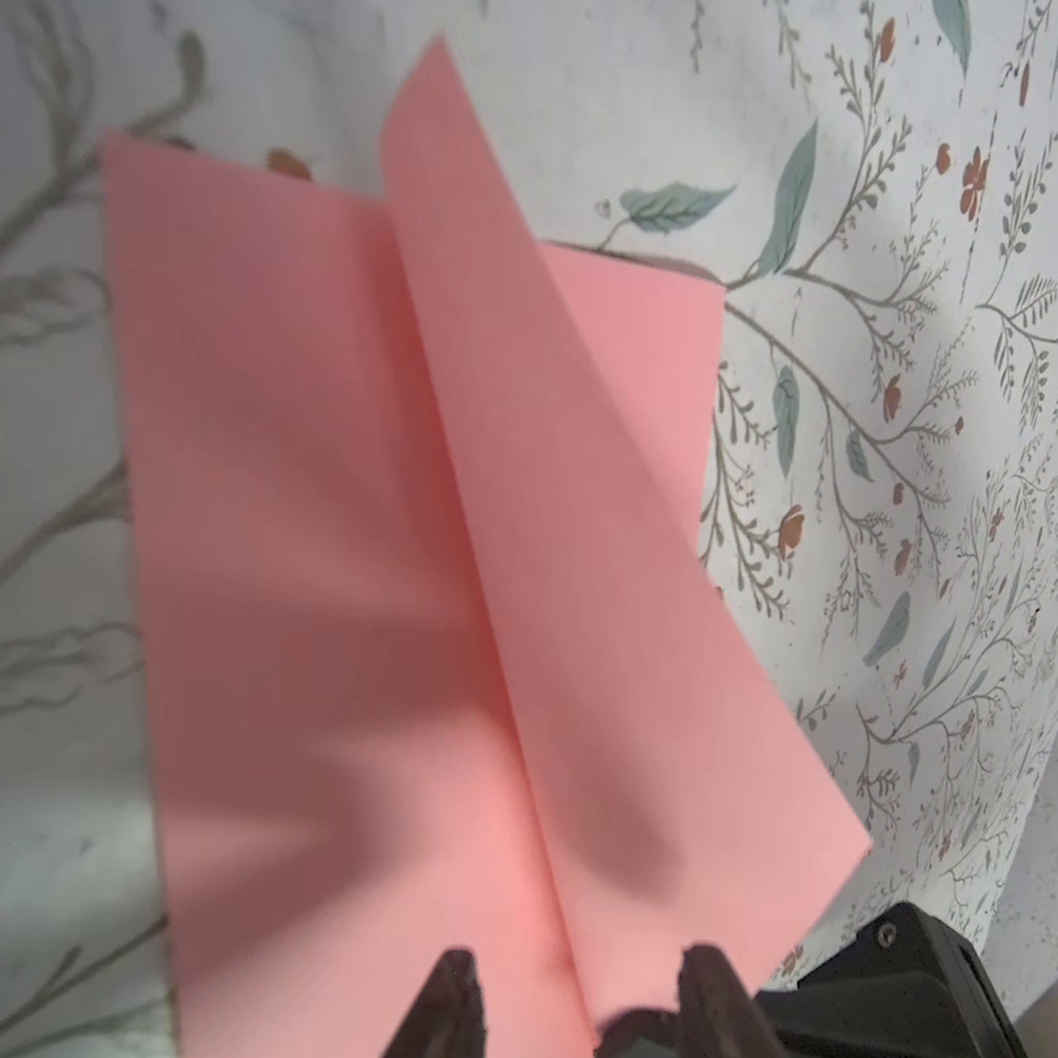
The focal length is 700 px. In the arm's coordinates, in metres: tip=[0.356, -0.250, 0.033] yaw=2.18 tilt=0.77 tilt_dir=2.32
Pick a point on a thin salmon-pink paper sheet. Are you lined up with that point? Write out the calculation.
Thin salmon-pink paper sheet: at (483, 746)
Going straight down, the gripper lands at: (450, 867)
Error right in the image ≈ 0.008 m
Error up in the image ≈ 0.019 m
Image right, in the arm's axes = (cos(yaw), sin(yaw)) = (cos(2.18), sin(2.18)) = (-0.572, 0.820)
Image up, in the arm's axes = (-sin(yaw), cos(yaw)) = (-0.820, -0.572)
Move = error right · image right + error up · image up = 0.008 · (-0.572, 0.820) + 0.019 · (-0.820, -0.572) = (-0.020, -0.004) m
Goal = tip + move = (0.356, -0.250) + (-0.020, -0.004) = (0.336, -0.254) m
Distance to move = √((-0.020)² + (-0.004)²) = 0.02040 m
Lined up (within 0.02 m)? 0.02040 ≥ 0.02, so no
